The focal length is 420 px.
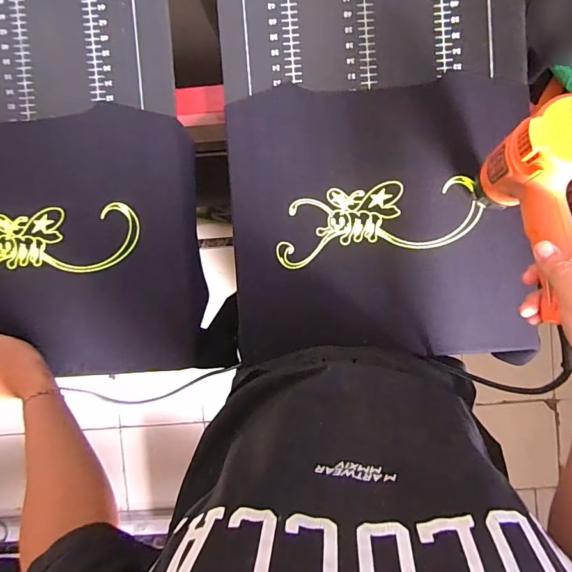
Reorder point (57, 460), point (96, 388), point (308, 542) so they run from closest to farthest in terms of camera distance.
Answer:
1. point (308, 542)
2. point (57, 460)
3. point (96, 388)

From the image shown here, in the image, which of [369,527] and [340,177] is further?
[340,177]

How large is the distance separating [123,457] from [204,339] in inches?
50.66

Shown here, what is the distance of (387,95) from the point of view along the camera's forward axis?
21.53 inches

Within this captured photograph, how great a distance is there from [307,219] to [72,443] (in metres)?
0.402

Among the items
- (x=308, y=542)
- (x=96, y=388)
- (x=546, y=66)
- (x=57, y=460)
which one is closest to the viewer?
(x=308, y=542)

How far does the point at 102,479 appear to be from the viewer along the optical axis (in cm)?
50.4

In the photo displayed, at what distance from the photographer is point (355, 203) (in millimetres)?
562

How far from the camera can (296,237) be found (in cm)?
57.2

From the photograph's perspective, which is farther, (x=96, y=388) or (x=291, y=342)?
(x=96, y=388)

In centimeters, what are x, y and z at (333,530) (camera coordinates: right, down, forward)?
(3.0, 15.2, 26.6)

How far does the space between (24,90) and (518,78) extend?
2.218 feet

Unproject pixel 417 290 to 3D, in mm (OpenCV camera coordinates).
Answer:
(182, 6, 573)

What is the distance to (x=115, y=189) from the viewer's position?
60.0 centimetres

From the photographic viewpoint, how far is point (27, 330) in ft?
2.033

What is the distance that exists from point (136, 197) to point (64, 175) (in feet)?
0.355

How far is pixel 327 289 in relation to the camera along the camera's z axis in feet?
1.903

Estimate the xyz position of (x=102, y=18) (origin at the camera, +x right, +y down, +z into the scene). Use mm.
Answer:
(-250, -367, 576)

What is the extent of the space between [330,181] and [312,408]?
1.030 ft

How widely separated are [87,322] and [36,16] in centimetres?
43.3

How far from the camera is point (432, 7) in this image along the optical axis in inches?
20.77

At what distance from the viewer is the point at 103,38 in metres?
0.577
